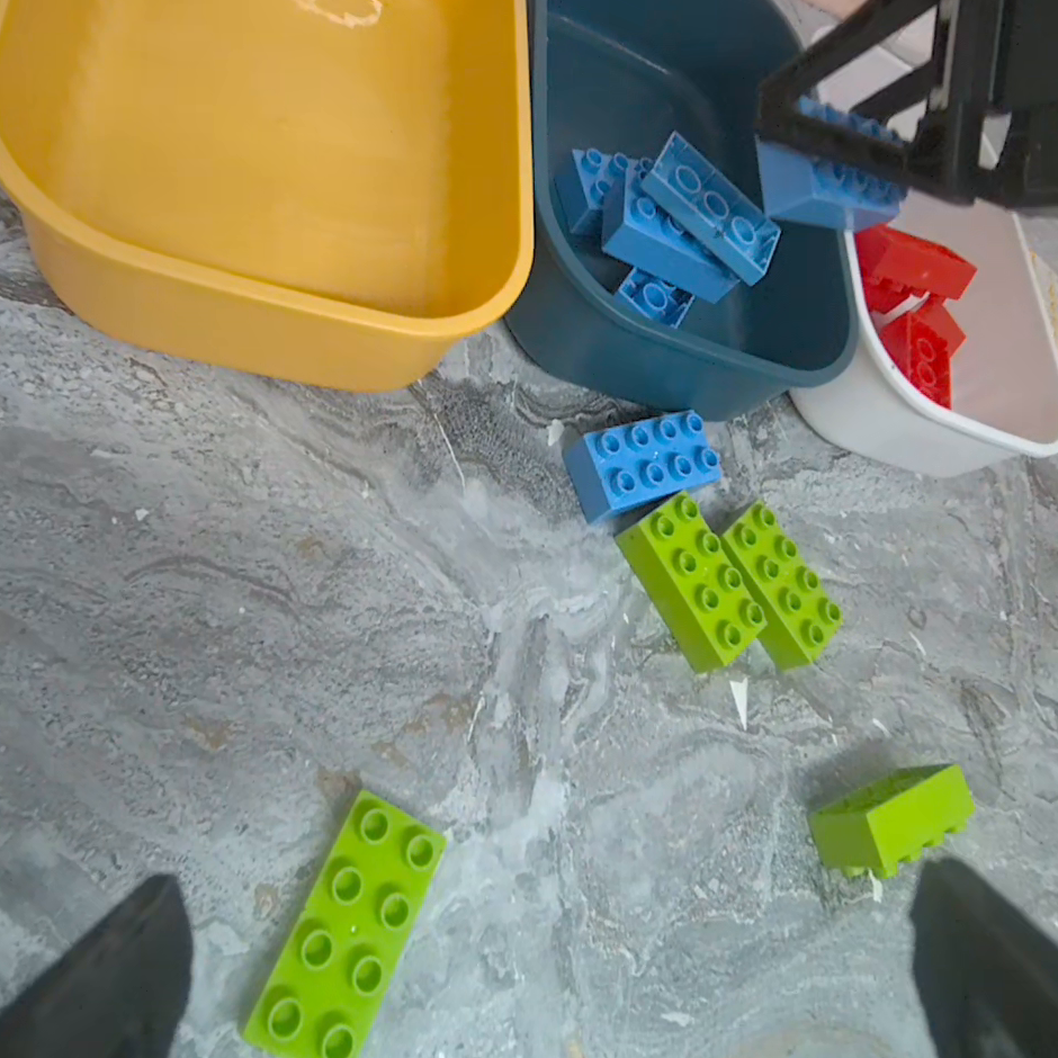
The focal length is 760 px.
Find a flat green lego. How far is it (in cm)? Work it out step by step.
Pixel: (346, 938)
Edge pixels: (298, 914), (399, 960)
Span in the image = √((399 - 298)² + (960 - 914)²) = 111 px
Real span ≈ 3.2 cm
Distance = focal length × real span / span in the image = 760 × 3.2 / 111 = 21.9 cm
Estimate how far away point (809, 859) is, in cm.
30.9
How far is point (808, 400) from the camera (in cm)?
38.8
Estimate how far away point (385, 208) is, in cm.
32.0
